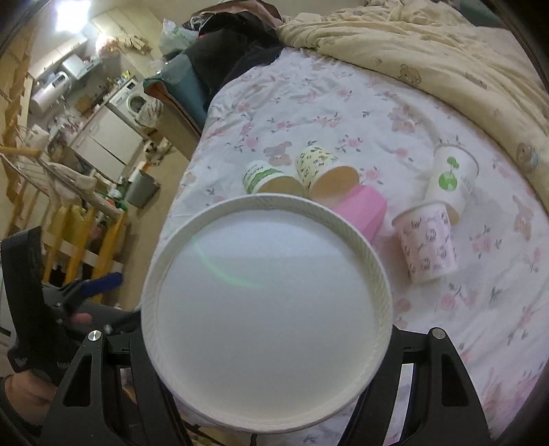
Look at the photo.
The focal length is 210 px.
Could you estimate how far the spot at 208,147 is from the camera?
Options: 68.0cm | 43.7cm
43.7cm
What's the distance from my viewpoint to the yellow-print cup at 323,168?
Options: 22.7cm | 12.3cm
22.7cm
the depth at the spot at 107,220?
Options: 59.2cm | 98.5cm | 163.9cm | 272.7cm
163.9cm
Say the depth of the spot at 166,182.
Options: 96.2cm | 213.2cm | 64.6cm | 143.2cm
143.2cm
How much farther away does the floral sheet at 343,103 sit than the green-print cup at 261,178?
Options: 4.3cm | 6.7cm | 10.4cm
10.4cm
Am I right that the kitty-print cup at 429,240 is closer to the camera than the spot at 152,66, or not?
Options: Yes | No
Yes
Camera-wise, the pink cup at 360,209 or the spot at 165,187, which is closer?
Options: the pink cup at 360,209 | the spot at 165,187
the pink cup at 360,209
Estimate the camera's range to the spot at 184,76.
Options: 45.1cm | 152.8cm | 83.1cm | 281.2cm
45.1cm
